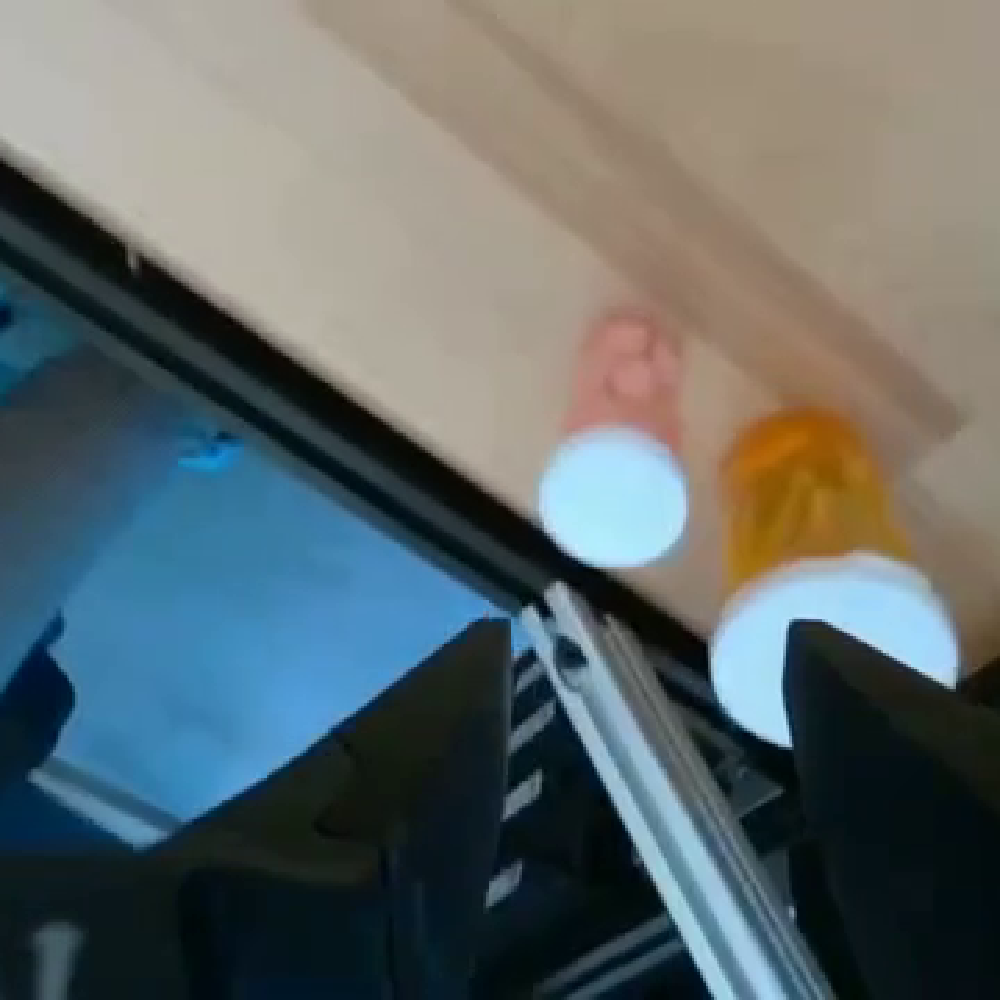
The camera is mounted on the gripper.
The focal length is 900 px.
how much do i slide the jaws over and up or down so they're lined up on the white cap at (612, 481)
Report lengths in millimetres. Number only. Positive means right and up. -5, 3
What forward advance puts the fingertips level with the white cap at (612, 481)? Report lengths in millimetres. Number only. 51
